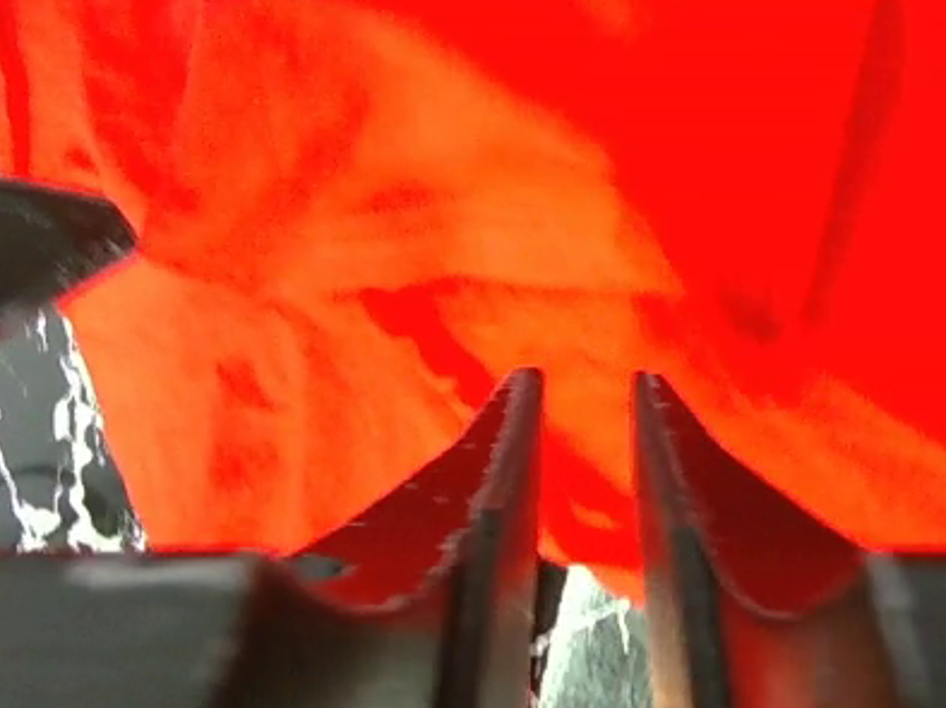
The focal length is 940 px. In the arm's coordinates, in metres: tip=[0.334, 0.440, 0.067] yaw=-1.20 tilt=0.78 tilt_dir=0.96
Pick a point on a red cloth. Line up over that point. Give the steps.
Red cloth: at (450, 13)
Where the gripper would land: (701, 312)
Gap right in the image ≈ -0.052 m
Gap up in the image ≈ 0.059 m
Image right, in the arm's axes = (cos(yaw), sin(yaw)) = (cos(-1.20), sin(-1.20)) = (0.362, -0.932)
Image up, in the arm's axes = (-sin(yaw), cos(yaw)) = (0.932, 0.362)
Move = gap right × image right + gap up × image up = -0.052 × (0.362, -0.932) + 0.059 × (0.932, 0.362) = (0.036, 0.070) m
Target = tip + move = (0.334, 0.440) + (0.036, 0.070) = (0.370, 0.510) m
Length of the move = √(0.036² + 0.070²) = 0.079 m
Already lined up (within 0.02 m)? 0.079 ≥ 0.02, so no
